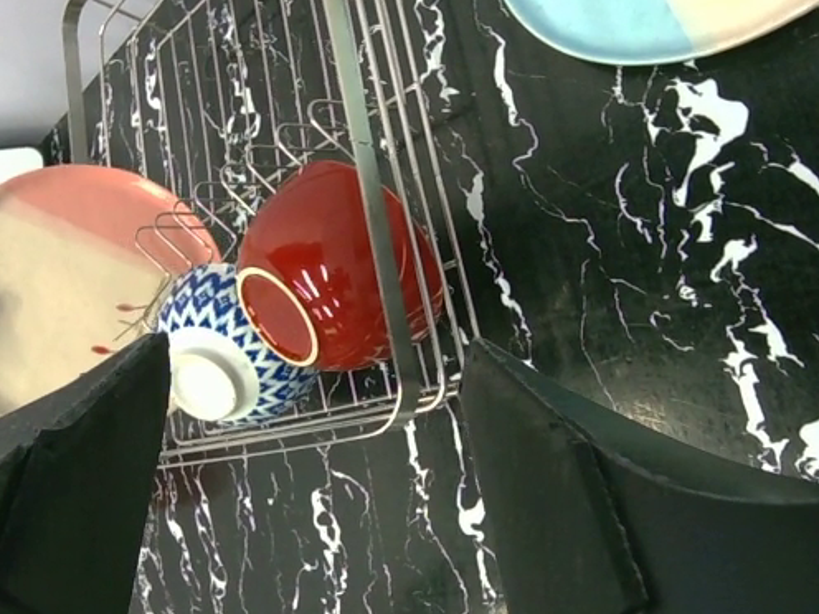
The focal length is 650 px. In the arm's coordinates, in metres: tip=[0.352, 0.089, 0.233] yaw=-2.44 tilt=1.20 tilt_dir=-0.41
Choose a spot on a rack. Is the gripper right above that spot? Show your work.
Rack: pixel (253, 78)
Going straight down, the gripper lands at: (674, 345)
Gap right in the image ≈ -0.310 m
Gap up in the image ≈ 0.224 m
Image right, in the arm's axes = (cos(yaw), sin(yaw)) = (cos(-2.44), sin(-2.44)) = (-0.764, -0.645)
Image up, in the arm's axes = (-sin(yaw), cos(yaw)) = (0.645, -0.764)
Move = gap right × image right + gap up × image up = -0.310 × (-0.764, -0.645) + 0.224 × (0.645, -0.764) = (0.381, 0.029) m
Goal = tip + move = (0.352, 0.089) + (0.381, 0.029) = (0.733, 0.118) m
Distance to move = √(0.381² + 0.029²) = 0.382 m
Lined up (within 0.02 m)? 0.382 ≥ 0.02, so no
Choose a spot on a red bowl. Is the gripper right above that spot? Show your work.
Red bowl: pixel (307, 292)
Going straight down, the gripper lands at: (674, 345)
Gap right in the image ≈ -0.118 m
Gap up in the image ≈ 0.026 m
Image right, in the arm's axes = (cos(yaw), sin(yaw)) = (cos(-2.44), sin(-2.44)) = (-0.764, -0.645)
Image up, in the arm's axes = (-sin(yaw), cos(yaw)) = (0.645, -0.764)
Move = gap right × image right + gap up × image up = -0.118 × (-0.764, -0.645) + 0.026 × (0.645, -0.764) = (0.107, 0.056) m
Goal = tip + move = (0.352, 0.089) + (0.107, 0.056) = (0.459, 0.145) m
Distance to move = √(0.107² + 0.056²) = 0.121 m
Lined up (within 0.02 m)? 0.121 ≥ 0.02, so no
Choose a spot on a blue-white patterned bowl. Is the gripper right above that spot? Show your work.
Blue-white patterned bowl: pixel (228, 377)
Going straight down, the gripper lands at: (674, 345)
Gap right in the image ≈ -0.204 m
Gap up in the image ≈ -0.016 m
Image right, in the arm's axes = (cos(yaw), sin(yaw)) = (cos(-2.44), sin(-2.44)) = (-0.764, -0.645)
Image up, in the arm's axes = (-sin(yaw), cos(yaw)) = (0.645, -0.764)
Move = gap right × image right + gap up × image up = -0.204 × (-0.764, -0.645) + (-0.016) × (0.645, -0.764) = (0.146, 0.144) m
Goal = tip + move = (0.352, 0.089) + (0.146, 0.144) = (0.498, 0.233) m
Distance to move = √(0.146² + 0.144²) = 0.205 m
Lined up (within 0.02 m)? 0.205 ≥ 0.02, so no
